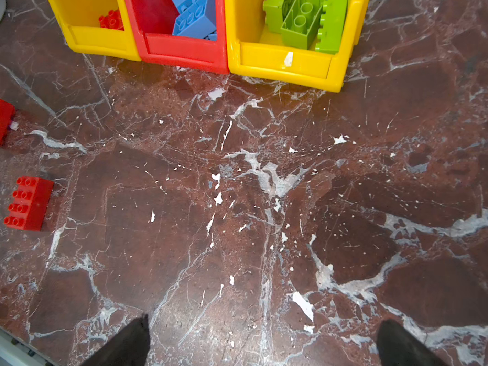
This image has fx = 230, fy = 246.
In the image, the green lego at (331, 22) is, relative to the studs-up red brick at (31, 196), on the right.
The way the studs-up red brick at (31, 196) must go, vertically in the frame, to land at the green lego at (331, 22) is up.
